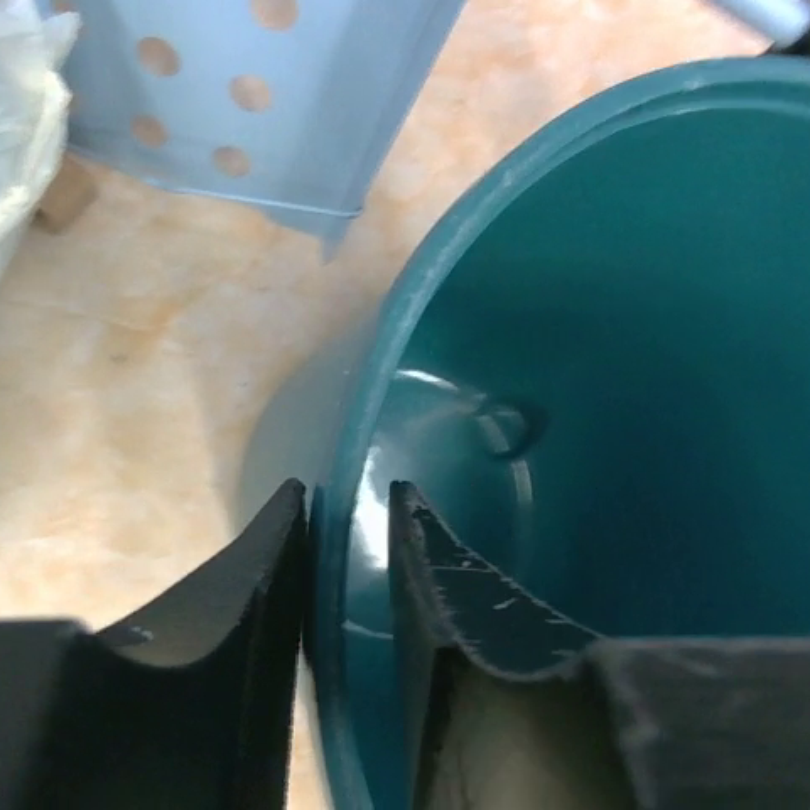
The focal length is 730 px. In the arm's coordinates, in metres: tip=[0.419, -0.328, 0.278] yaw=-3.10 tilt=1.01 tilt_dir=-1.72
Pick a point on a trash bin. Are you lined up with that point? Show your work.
Trash bin: pixel (691, 372)
Where the gripper would land, going straight down: (202, 492)
Offset right in the image: about 0.176 m
Offset up in the image: about 0.050 m
Image right, in the arm's axes = (cos(yaw), sin(yaw)) = (cos(-3.10), sin(-3.10)) = (-0.999, -0.042)
Image up, in the arm's axes = (-sin(yaw), cos(yaw)) = (0.042, -0.999)
Move = offset right * image right + offset up * image up = 0.176 * (-0.999, -0.042) + 0.050 * (0.042, -0.999) = (-0.174, -0.057) m
New position = tip + move = (0.419, -0.328) + (-0.174, -0.057) = (0.245, -0.385) m
Distance to move = sqrt((-0.174)^2 + (-0.057)^2) = 0.183 m
Lined up (within 0.02 m)? 0.183 >= 0.02, so no
